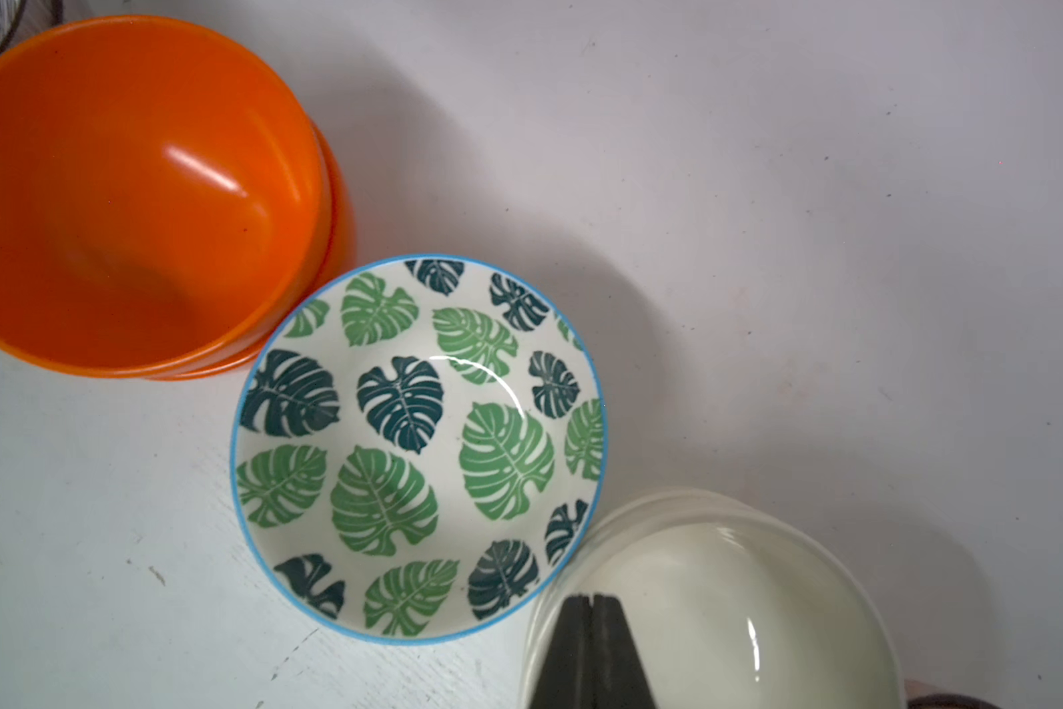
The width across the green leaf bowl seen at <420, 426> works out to 123 mm.
